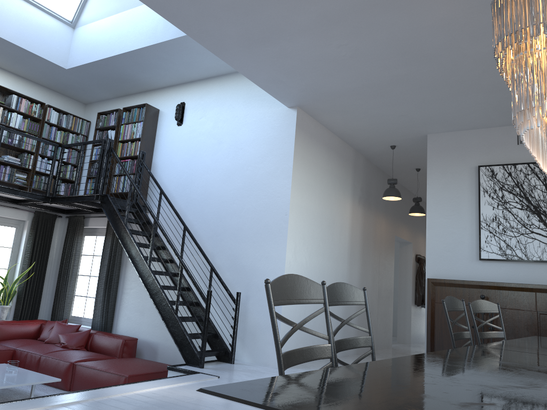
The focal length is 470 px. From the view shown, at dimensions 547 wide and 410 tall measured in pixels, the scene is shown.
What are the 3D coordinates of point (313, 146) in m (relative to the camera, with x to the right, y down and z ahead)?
(0.57, -0.57, 6.68)

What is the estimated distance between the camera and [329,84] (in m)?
5.57

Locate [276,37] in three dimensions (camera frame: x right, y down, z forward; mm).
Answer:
(29, -1457, 4644)

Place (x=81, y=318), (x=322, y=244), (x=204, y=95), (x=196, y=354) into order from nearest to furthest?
(x=196, y=354) < (x=322, y=244) < (x=204, y=95) < (x=81, y=318)

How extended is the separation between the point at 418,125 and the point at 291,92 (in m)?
2.00

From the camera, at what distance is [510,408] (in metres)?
0.98

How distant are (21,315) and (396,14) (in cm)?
714

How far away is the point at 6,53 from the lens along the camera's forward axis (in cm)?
704

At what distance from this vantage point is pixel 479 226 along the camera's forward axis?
6.26 metres

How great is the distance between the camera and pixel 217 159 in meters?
6.86

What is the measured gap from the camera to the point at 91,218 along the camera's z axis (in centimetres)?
806

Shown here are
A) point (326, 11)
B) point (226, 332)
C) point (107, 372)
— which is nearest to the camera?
point (326, 11)

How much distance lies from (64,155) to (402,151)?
18.9ft

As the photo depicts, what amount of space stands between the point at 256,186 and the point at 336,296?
4351 millimetres

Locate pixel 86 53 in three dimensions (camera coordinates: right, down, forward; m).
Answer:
(-2.85, -2.02, 7.22)

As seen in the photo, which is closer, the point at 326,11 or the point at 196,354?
the point at 326,11

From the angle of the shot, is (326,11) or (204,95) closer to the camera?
(326,11)

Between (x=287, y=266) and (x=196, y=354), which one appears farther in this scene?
(x=287, y=266)

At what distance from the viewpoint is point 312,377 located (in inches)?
44.7

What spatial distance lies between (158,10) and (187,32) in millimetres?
403

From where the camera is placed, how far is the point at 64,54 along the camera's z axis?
7412 mm

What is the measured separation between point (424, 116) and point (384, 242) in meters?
3.40

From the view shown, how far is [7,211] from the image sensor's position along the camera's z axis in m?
7.59
